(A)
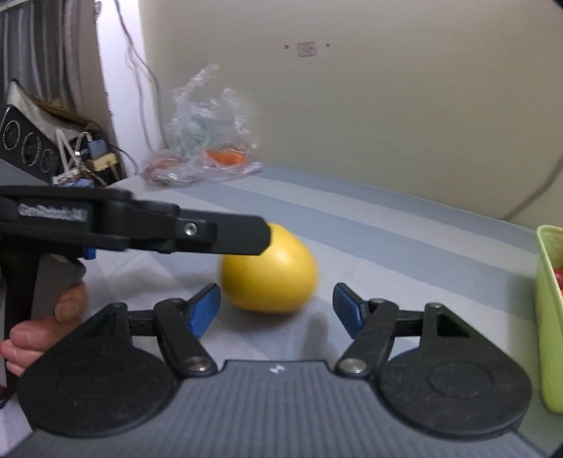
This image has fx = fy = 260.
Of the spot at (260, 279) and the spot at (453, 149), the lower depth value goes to the spot at (260, 279).
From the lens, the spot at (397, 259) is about 22 centimeters away.
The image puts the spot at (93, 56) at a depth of 55 centimeters.
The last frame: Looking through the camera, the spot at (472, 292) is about 16 centimeters away.
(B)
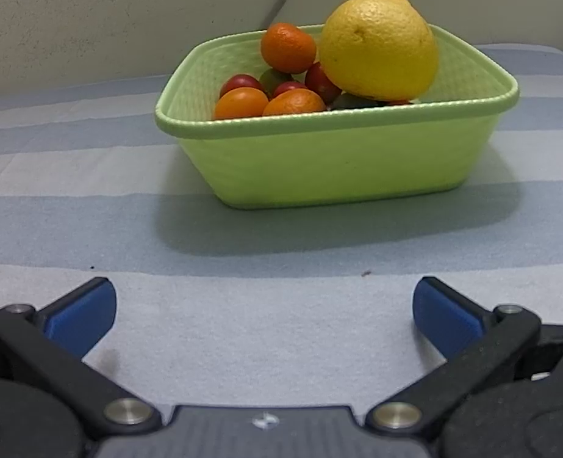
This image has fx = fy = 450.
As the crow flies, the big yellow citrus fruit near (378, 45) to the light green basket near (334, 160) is 6 centimeters.
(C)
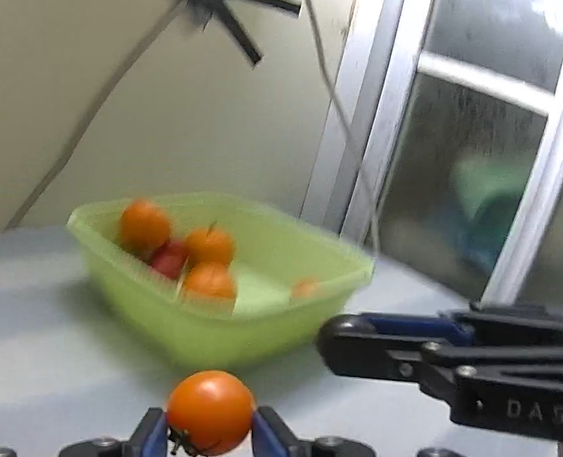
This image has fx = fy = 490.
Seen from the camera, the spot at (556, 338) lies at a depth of 20 centimeters.
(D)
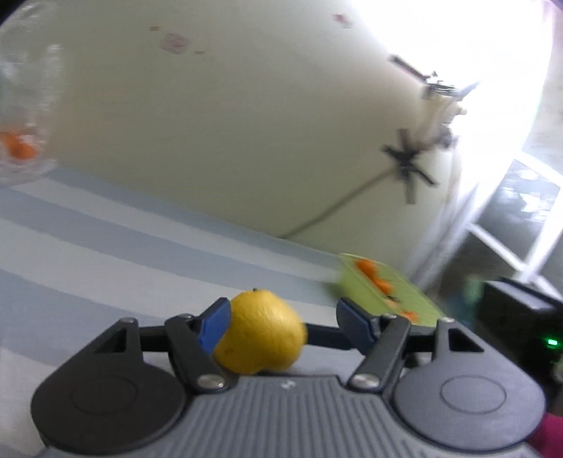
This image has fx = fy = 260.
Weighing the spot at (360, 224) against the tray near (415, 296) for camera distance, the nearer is the tray near (415, 296).
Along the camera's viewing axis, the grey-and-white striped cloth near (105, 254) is 20 centimeters out.
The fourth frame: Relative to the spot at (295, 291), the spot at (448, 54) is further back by 6 centimeters.
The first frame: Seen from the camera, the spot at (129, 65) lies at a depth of 60 centimeters.
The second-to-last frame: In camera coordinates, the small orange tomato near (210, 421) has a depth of 13 centimeters.
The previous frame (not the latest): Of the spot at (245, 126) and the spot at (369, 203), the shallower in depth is the spot at (245, 126).
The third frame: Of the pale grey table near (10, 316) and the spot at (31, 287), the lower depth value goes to the pale grey table near (10, 316).
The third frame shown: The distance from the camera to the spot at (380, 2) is 61 centimeters.
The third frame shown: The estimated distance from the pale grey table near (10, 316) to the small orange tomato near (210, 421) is 20 centimeters.
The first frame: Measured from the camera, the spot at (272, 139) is 48 centimeters away.
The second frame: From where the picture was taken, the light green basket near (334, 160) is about 19 centimeters away.
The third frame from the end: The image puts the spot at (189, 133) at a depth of 18 centimeters.
